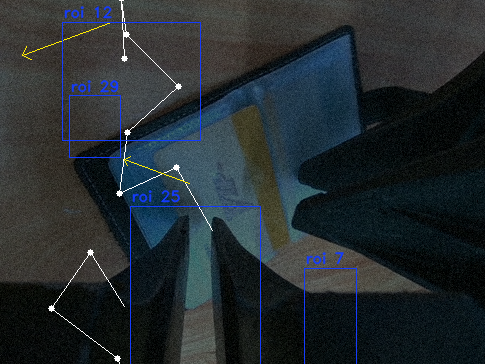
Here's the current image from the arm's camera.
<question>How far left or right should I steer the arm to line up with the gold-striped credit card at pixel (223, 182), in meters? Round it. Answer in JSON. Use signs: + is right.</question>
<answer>{"right_m": 0.01}</answer>
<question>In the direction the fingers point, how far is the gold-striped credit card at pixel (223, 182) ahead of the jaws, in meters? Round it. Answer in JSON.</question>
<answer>{"answer_m": 0.02}</answer>
